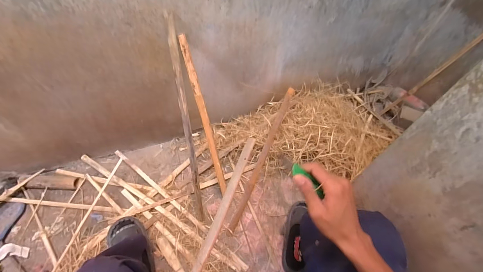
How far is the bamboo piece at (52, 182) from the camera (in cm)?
102.7
